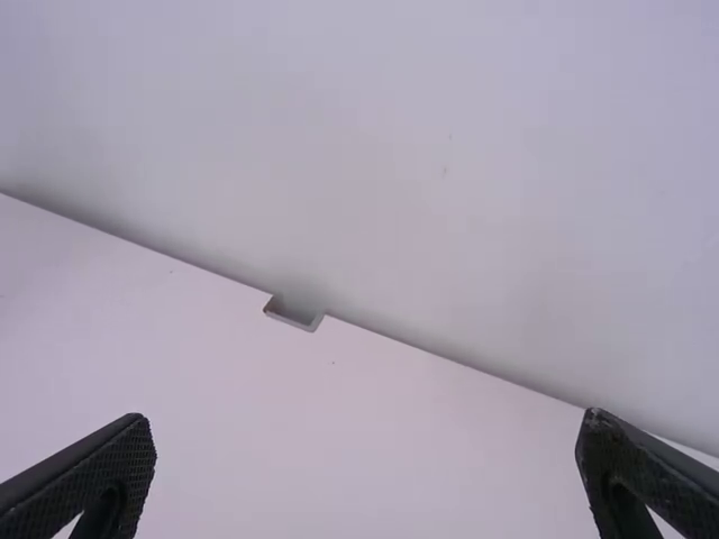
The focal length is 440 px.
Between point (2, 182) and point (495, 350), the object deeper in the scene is point (2, 182).
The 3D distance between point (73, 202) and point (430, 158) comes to 0.490 meters.
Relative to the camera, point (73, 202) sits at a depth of 0.582 meters.
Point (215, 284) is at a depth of 0.516 meters.
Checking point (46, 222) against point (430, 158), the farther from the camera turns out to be point (46, 222).
